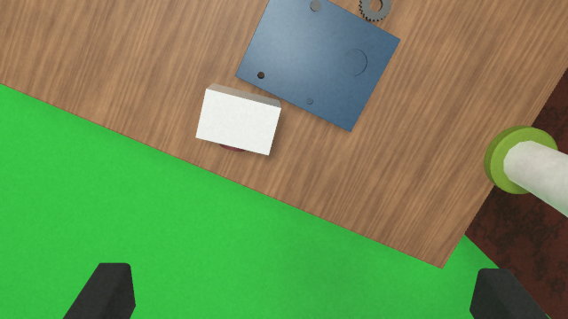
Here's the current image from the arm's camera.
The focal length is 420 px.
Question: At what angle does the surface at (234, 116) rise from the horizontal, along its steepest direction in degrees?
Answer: 0

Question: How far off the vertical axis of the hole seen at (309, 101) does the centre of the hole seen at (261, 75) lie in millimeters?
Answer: 65

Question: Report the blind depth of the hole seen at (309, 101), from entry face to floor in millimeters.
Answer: 5

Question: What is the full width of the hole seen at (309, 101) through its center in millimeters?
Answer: 8

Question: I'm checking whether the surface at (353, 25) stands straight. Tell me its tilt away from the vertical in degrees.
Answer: 90

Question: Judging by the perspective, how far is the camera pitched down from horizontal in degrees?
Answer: 74

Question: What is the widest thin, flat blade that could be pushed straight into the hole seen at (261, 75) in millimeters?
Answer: 8

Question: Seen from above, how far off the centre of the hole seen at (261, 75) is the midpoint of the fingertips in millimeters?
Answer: 41

